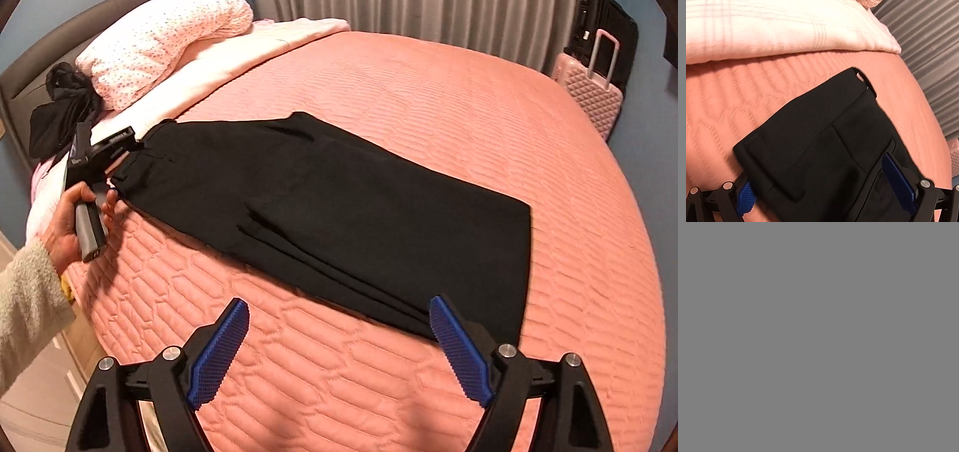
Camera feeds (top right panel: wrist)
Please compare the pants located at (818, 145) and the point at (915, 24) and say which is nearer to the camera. the pants located at (818, 145)
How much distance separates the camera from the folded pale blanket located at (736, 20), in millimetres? ~99 mm
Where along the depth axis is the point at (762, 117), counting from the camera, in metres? ~0.117 m
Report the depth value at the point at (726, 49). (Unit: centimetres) ~10.0 cm
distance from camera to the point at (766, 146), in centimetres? ~9.5 cm
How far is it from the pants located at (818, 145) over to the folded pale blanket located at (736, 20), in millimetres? ~149 mm
